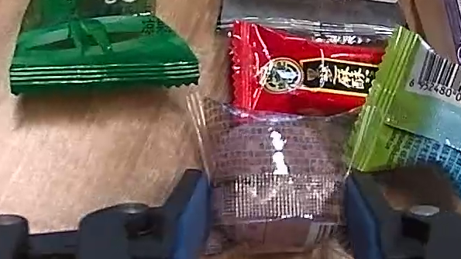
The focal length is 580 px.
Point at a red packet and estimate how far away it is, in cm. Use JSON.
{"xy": [282, 73], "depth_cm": 18.5}
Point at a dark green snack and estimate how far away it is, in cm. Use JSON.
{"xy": [92, 28], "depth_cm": 15.6}
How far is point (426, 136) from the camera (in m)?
0.175
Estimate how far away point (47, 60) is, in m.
0.152
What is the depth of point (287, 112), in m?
0.182
